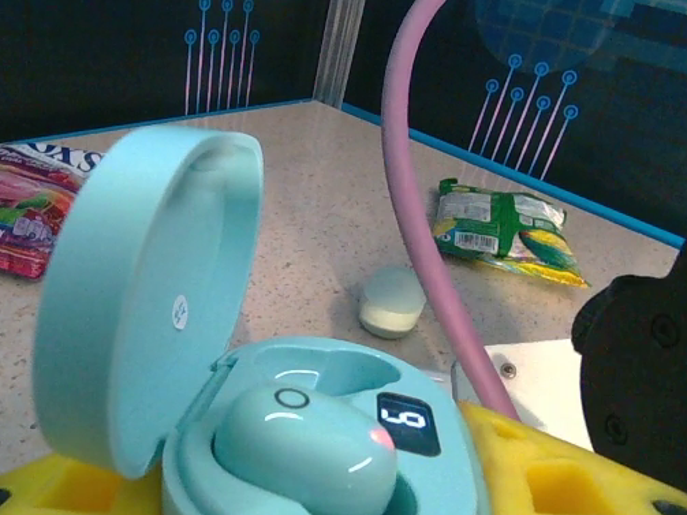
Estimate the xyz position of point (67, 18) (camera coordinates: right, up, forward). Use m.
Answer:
(-0.268, 0.232, 0.495)

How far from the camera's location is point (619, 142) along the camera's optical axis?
2.190 ft

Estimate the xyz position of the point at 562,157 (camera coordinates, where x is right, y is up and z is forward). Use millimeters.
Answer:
(289, 132, 712)

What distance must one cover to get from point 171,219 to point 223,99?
2.243 ft

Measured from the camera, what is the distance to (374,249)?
44.9cm

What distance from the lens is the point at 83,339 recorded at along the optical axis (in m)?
0.048

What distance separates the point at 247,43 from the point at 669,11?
50.4 cm

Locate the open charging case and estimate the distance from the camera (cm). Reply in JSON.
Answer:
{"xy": [200, 503], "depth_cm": 5.3}

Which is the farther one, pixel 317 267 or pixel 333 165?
pixel 333 165

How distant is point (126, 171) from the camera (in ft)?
0.170

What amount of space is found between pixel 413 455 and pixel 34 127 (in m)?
0.574

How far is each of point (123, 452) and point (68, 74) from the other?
570 mm

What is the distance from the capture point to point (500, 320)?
398 mm

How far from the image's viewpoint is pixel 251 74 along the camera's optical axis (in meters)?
0.734

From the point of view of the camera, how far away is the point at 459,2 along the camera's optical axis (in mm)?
722

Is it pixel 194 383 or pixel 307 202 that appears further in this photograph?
pixel 307 202

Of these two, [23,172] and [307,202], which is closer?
[23,172]

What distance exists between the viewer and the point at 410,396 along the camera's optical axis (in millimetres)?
81
